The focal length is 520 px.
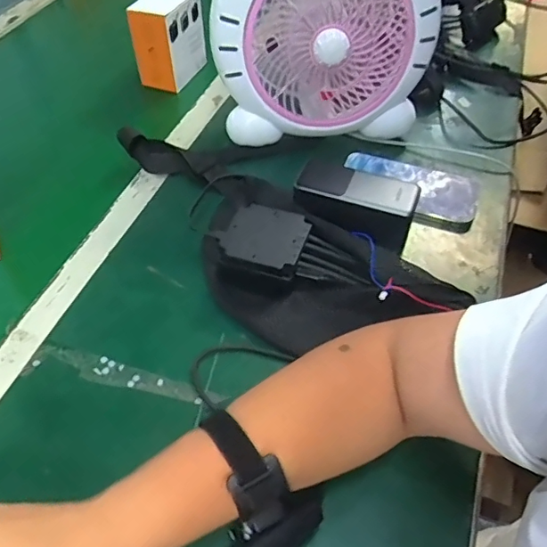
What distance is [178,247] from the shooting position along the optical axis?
0.558 meters

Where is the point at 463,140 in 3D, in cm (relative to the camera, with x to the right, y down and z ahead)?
(24.9, -17.4, 68.6)

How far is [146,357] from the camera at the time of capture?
48.8cm

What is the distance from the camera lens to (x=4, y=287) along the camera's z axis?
60.8cm

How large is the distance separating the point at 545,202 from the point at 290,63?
0.440 m

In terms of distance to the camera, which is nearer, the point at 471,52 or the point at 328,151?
the point at 328,151

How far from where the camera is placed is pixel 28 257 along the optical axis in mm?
605

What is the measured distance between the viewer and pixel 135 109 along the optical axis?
0.760m

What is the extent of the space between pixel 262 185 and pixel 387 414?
0.996 ft

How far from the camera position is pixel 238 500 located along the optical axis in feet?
1.073

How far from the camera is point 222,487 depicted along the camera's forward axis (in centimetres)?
32.5

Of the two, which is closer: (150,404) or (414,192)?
(150,404)

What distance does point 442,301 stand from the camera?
0.469 m

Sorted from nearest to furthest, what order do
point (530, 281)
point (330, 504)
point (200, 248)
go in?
point (330, 504), point (200, 248), point (530, 281)

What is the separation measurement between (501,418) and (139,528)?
21.6cm

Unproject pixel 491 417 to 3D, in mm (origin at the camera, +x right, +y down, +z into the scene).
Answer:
(123, 82, 297)

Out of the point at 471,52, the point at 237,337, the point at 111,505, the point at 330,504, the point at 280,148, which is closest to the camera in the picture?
the point at 111,505

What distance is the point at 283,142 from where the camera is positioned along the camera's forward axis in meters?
0.681

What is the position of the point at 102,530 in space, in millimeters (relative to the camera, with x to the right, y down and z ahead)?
(-95, 143, 292)

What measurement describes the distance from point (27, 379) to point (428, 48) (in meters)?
0.543

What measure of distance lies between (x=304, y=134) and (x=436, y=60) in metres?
0.229

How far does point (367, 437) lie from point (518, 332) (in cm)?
14.0

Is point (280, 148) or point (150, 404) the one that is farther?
point (280, 148)
